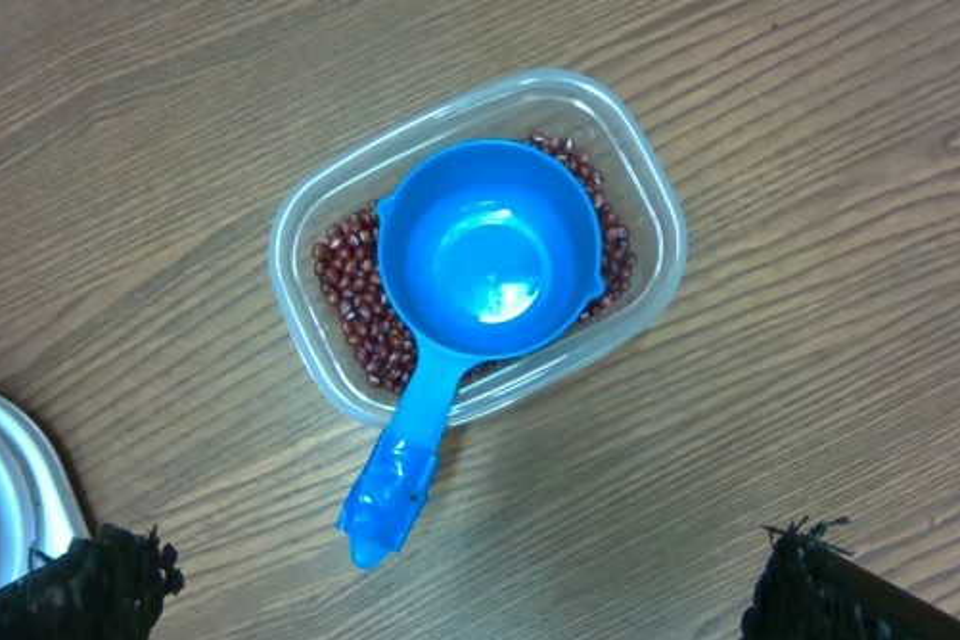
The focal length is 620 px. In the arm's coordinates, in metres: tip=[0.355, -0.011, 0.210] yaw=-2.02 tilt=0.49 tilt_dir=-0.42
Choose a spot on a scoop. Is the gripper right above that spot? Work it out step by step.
Scoop: pixel (491, 250)
Going straight down, the gripper lands at: (473, 437)
Offset right in the image ≈ 0.008 m
Offset up in the image ≈ 0.085 m
Image right, in the arm's axes = (cos(yaw), sin(yaw)) = (cos(-2.02), sin(-2.02)) = (-0.434, -0.901)
Image up, in the arm's axes = (-sin(yaw), cos(yaw)) = (0.901, -0.434)
Move = offset right × image right + offset up × image up = 0.008 × (-0.434, -0.901) + 0.085 × (0.901, -0.434) = (0.073, -0.044) m
Goal = tip + move = (0.355, -0.011) + (0.073, -0.044) = (0.428, -0.055) m
Distance to move = √(0.073² + (-0.044)²) = 0.085 m
Lined up (within 0.02 m)? 0.085 ≥ 0.02, so no
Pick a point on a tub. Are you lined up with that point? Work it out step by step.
Tub: pixel (654, 192)
Going straight down, the gripper lands at: (473, 437)
Offset right in the image ≈ 0.071 m
Offset up in the image ≈ 0.103 m
Image right, in the arm's axes = (cos(yaw), sin(yaw)) = (cos(-2.02), sin(-2.02)) = (-0.434, -0.901)
Image up, in the arm's axes = (-sin(yaw), cos(yaw)) = (0.901, -0.434)
Move = offset right × image right + offset up × image up = 0.071 × (-0.434, -0.901) + 0.103 × (0.901, -0.434) = (0.062, -0.109) m
Goal = tip + move = (0.355, -0.011) + (0.062, -0.109) = (0.417, -0.120) m
Distance to move = √(0.062² + (-0.109)²) = 0.125 m
Lined up (within 0.02 m)? 0.125 ≥ 0.02, so no
